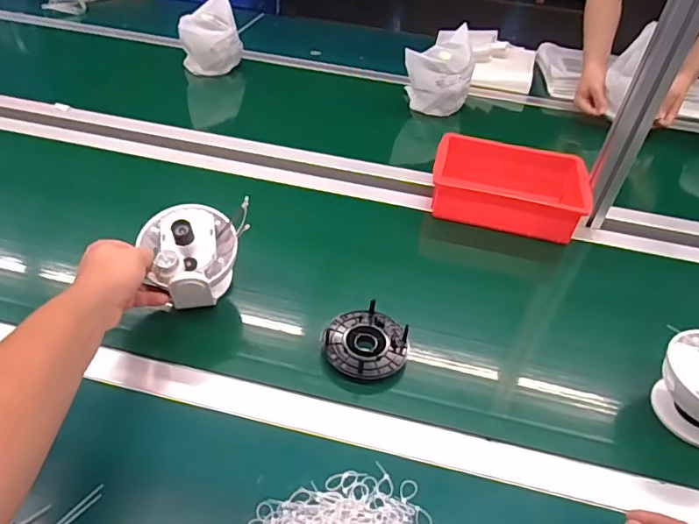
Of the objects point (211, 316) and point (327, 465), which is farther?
point (211, 316)

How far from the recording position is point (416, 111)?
110.9cm

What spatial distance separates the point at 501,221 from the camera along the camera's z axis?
0.793 m

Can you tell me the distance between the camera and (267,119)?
1.265 metres

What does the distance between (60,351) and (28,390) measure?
0.047m

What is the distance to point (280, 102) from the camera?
1.247 metres

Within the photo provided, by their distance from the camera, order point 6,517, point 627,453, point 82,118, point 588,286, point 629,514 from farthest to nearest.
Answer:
point 82,118
point 588,286
point 627,453
point 629,514
point 6,517

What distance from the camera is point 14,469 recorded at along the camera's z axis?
1.162 ft

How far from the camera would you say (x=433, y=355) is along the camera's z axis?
2.030 ft

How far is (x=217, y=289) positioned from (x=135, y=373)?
16.2 centimetres

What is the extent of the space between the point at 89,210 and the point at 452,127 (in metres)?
0.766

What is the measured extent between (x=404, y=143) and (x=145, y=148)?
1.799ft

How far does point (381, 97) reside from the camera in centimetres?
120.0

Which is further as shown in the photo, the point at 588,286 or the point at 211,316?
the point at 588,286

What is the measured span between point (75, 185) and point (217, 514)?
2.335 ft

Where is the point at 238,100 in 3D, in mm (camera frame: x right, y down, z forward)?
(-272, -395, 1244)

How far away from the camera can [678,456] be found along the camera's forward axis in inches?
23.04

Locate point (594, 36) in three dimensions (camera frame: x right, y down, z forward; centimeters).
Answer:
(52.5, -48.4, 109.3)

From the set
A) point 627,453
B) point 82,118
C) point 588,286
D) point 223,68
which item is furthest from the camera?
point 223,68

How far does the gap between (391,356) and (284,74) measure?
865 millimetres

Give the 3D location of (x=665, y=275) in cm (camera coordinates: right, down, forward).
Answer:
(45.6, 1.9, 73.5)

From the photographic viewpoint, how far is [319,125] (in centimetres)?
126.0
